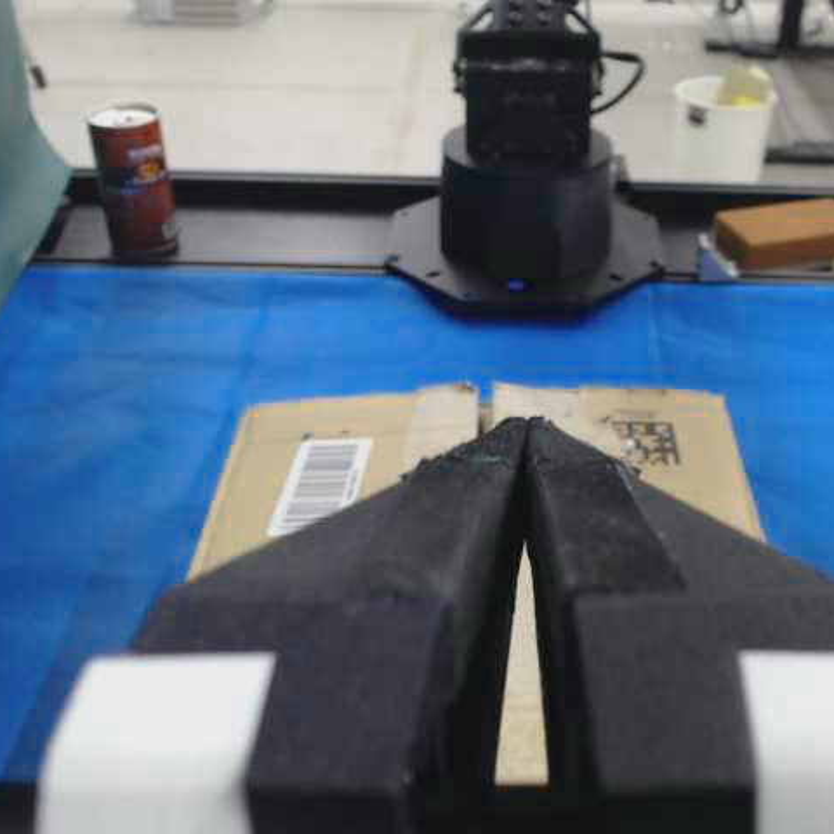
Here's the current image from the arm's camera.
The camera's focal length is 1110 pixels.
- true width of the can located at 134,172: 5.4 cm
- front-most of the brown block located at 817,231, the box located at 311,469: The box
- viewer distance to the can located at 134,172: 84.8 cm
